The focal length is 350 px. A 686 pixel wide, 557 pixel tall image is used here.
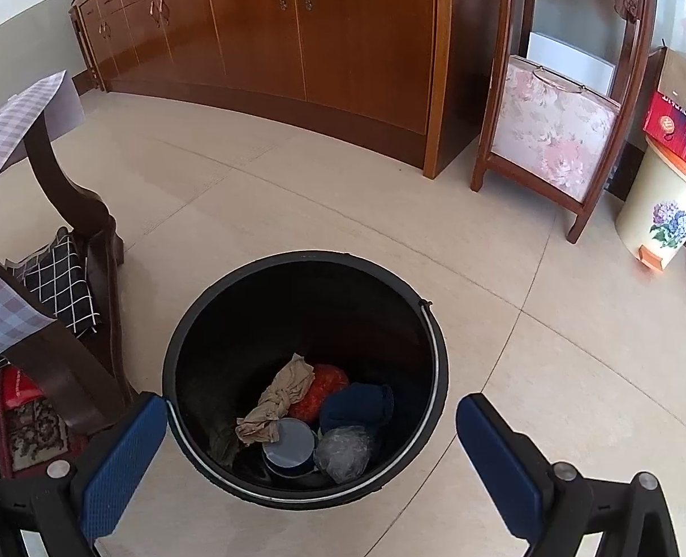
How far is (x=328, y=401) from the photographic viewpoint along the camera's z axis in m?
0.434

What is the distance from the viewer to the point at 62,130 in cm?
47.2

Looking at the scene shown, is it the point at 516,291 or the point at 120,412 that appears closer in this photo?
the point at 120,412

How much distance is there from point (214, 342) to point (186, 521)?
293 millimetres

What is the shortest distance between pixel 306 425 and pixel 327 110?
82.8 centimetres

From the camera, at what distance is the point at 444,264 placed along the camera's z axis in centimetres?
66.3

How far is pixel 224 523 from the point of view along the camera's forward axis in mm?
370

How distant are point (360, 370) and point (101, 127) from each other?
170.2 centimetres

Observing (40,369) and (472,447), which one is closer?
(472,447)

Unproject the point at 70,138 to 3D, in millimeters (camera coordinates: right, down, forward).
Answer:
(-1401, -771, 1294)

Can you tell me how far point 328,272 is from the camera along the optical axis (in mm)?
355

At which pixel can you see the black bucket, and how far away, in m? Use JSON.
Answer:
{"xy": [306, 266], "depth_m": 0.353}

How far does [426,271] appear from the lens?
652 millimetres

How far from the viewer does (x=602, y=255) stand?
2.247 ft

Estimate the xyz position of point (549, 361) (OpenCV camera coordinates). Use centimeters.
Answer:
(36.8, 14.0, 52.4)

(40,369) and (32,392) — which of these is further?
(32,392)

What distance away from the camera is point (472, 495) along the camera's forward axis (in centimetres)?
39.7

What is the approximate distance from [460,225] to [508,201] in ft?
0.612
